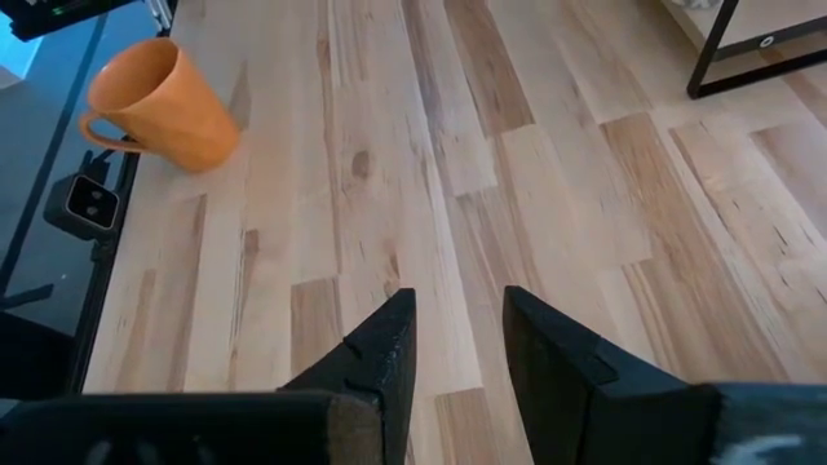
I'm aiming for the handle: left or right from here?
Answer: Easy: left.
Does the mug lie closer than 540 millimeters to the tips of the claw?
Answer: yep
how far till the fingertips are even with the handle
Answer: 299 millimeters or so.
